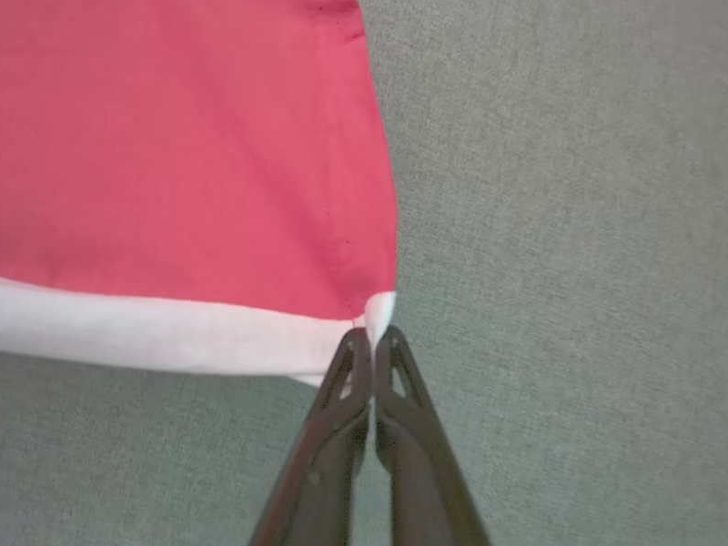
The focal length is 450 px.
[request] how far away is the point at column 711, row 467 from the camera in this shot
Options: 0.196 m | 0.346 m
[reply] 0.196 m
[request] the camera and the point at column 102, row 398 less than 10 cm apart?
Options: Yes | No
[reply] No
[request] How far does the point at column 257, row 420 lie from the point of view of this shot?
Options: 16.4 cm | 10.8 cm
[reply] 16.4 cm
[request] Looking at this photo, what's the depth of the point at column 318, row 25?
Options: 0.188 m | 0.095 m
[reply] 0.188 m
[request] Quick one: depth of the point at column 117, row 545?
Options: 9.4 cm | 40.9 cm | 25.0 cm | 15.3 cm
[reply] 15.3 cm
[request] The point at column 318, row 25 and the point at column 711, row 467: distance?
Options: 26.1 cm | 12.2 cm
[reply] 26.1 cm
